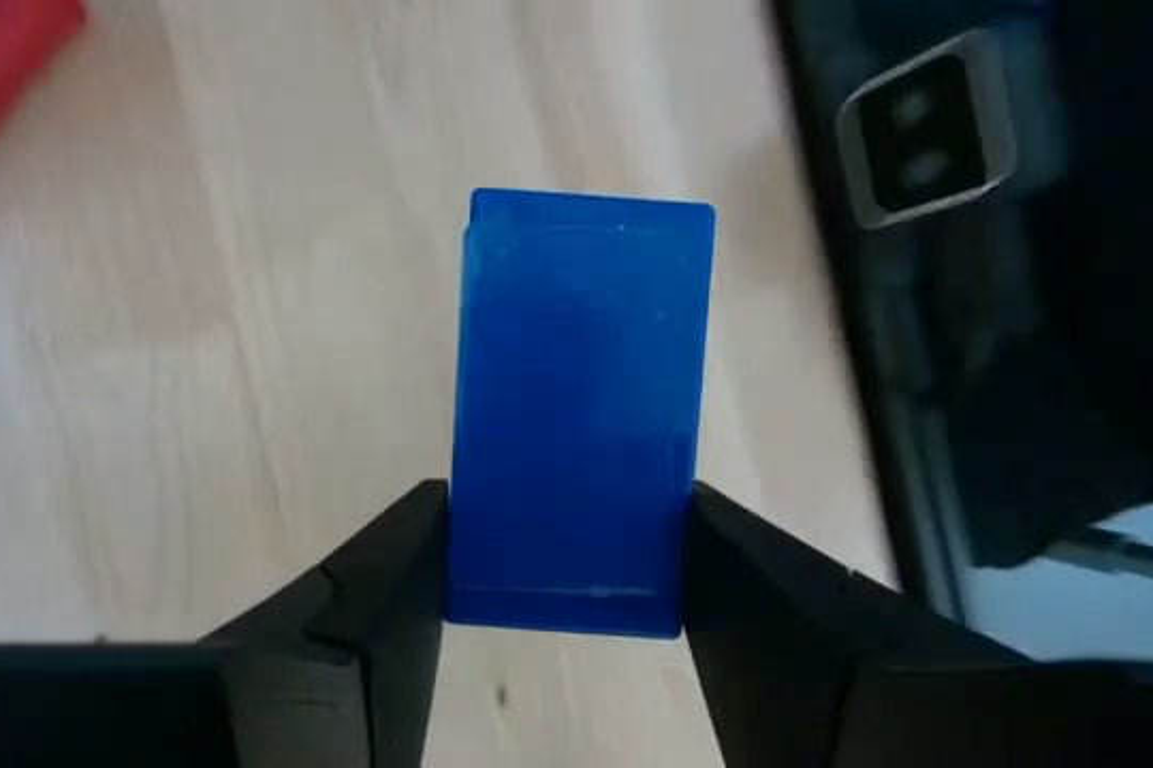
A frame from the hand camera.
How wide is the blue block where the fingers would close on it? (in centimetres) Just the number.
3.4
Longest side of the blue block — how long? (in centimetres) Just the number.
6.1
